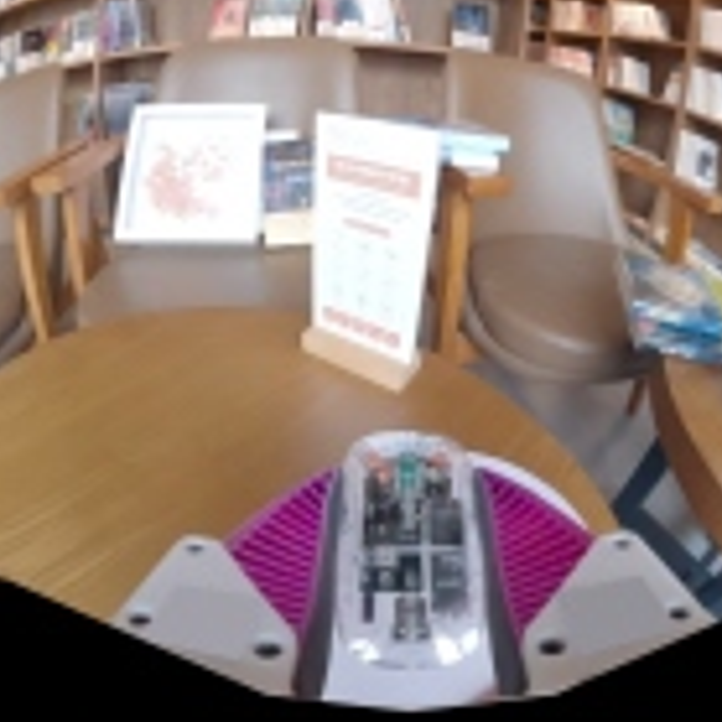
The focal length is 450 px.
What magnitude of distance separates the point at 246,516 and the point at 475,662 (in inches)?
6.84

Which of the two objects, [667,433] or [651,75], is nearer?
[667,433]

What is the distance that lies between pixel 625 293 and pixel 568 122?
0.682 meters

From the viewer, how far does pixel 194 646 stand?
68 mm

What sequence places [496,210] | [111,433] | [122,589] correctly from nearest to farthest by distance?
1. [122,589]
2. [111,433]
3. [496,210]

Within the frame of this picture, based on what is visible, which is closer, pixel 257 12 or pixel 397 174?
pixel 397 174

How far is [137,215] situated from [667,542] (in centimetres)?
124.0

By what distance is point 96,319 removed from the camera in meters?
0.628

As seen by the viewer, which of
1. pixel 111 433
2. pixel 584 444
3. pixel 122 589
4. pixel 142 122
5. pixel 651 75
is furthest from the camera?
pixel 651 75

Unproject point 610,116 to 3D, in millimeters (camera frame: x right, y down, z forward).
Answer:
(1583, -1536, 2285)

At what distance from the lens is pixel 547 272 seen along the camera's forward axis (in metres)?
0.824

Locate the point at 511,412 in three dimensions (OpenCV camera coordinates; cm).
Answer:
(13.0, 4.8, 38.2)

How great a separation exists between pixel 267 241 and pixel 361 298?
1.693 ft

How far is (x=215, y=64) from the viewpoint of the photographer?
798 millimetres

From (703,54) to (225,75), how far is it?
222.6 cm

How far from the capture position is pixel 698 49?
132.9cm

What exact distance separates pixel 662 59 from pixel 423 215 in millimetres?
2831

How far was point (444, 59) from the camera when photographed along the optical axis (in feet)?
5.546

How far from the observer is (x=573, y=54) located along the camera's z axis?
2504 mm

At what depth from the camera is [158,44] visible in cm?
150.4

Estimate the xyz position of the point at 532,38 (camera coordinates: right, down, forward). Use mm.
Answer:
(1419, -2726, 2964)

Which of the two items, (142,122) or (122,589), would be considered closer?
(122,589)

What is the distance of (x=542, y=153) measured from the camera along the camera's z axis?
0.926 meters
